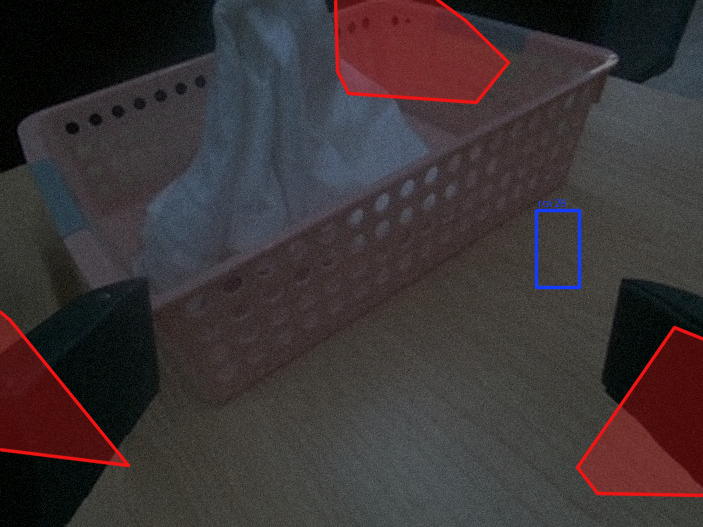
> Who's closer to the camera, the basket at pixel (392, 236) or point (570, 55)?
The basket at pixel (392, 236)
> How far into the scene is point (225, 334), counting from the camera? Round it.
19 cm
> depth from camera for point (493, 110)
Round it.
34 cm
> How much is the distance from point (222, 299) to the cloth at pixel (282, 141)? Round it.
8 cm
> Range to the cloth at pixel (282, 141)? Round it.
21 cm
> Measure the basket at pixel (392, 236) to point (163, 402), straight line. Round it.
14 cm
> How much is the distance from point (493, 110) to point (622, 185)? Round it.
10 cm
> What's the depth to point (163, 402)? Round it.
23 cm
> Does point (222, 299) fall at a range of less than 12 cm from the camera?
No
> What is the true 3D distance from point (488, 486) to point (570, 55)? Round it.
24 cm
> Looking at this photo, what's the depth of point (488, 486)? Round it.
19 cm
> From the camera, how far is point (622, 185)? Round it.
32 cm
